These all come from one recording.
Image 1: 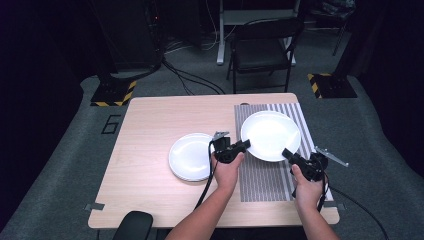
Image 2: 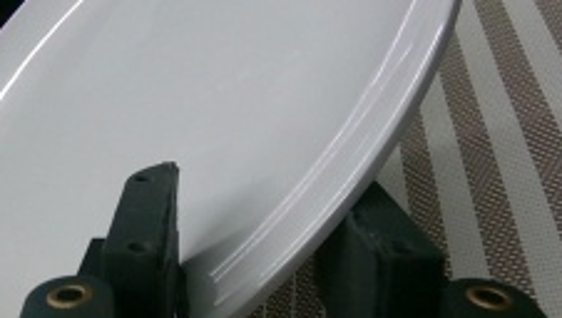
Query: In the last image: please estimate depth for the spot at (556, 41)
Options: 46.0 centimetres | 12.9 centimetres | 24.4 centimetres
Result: 24.4 centimetres
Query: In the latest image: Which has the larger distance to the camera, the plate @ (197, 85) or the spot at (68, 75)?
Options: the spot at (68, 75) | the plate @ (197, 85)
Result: the spot at (68, 75)
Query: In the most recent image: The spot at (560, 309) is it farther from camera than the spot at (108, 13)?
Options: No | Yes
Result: No
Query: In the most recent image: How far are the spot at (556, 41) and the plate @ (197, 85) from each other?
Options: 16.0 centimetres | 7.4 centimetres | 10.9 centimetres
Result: 16.0 centimetres
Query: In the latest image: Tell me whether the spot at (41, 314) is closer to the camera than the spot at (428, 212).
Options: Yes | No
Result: Yes
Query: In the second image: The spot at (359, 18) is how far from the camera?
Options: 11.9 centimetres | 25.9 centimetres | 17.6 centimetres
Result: 11.9 centimetres
